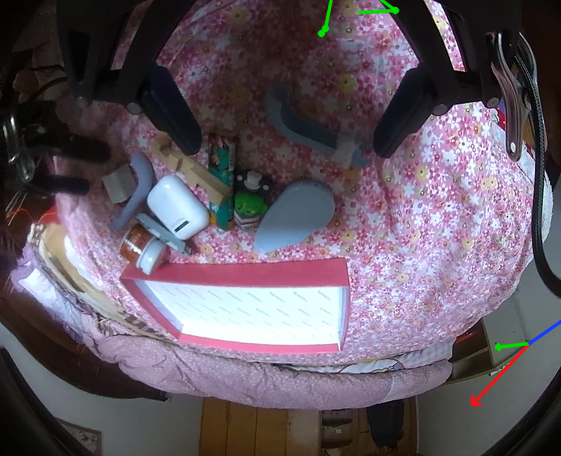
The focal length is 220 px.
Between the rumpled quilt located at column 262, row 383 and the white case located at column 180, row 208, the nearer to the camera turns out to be the white case.
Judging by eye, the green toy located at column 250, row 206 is 152 mm from the camera.
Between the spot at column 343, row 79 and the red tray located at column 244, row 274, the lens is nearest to the spot at column 343, row 79.
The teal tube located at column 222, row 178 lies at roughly 142 mm from the camera.
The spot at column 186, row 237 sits 172 mm from the camera.
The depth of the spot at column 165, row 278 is 197 mm.
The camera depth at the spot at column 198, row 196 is 170 mm.
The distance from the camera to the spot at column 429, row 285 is 219 mm.
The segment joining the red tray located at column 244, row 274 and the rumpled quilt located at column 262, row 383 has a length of 728 mm.
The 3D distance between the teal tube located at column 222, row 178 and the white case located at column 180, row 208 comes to 46 mm.
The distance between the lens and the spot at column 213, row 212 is 164 mm.
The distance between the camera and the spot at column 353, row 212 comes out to 167 mm.
